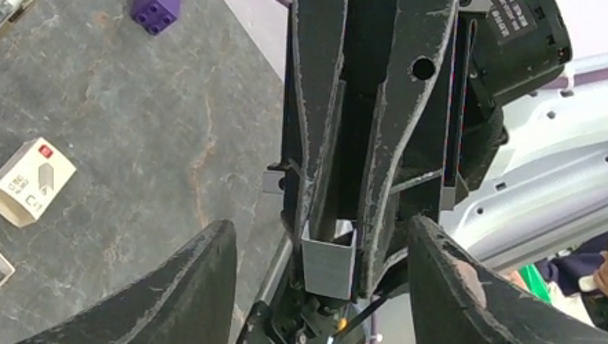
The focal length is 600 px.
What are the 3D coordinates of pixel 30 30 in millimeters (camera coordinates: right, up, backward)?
(-201, 104, -442)

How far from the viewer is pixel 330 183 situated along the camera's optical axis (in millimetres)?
183

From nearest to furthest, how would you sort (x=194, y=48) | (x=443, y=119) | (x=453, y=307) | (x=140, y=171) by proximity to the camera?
(x=453, y=307)
(x=443, y=119)
(x=140, y=171)
(x=194, y=48)

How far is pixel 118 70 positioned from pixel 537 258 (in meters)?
0.635

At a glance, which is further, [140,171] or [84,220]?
[140,171]

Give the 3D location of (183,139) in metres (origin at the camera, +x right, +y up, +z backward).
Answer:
(-0.108, 0.029, -0.539)

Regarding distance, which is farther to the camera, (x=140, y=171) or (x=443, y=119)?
(x=140, y=171)

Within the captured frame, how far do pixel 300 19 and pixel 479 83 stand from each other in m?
0.126

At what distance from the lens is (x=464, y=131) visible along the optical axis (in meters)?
0.336

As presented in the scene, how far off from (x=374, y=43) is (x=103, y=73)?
0.330 metres

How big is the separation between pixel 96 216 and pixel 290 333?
0.198 meters

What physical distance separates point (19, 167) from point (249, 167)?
278 mm

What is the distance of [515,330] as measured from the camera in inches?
3.10

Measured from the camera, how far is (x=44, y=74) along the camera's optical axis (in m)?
0.432

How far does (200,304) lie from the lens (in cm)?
10.4

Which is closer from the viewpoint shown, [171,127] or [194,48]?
[171,127]

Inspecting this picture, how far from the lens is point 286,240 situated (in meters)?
0.605

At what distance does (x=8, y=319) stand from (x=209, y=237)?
0.819 ft

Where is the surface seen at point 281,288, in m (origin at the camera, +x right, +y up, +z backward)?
(-0.020, -0.104, -0.540)

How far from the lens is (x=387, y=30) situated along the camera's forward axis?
0.222 m

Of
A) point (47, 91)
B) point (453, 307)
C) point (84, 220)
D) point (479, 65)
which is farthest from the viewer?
point (47, 91)

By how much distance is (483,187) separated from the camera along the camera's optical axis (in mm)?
472

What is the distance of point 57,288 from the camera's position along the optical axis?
0.359 meters
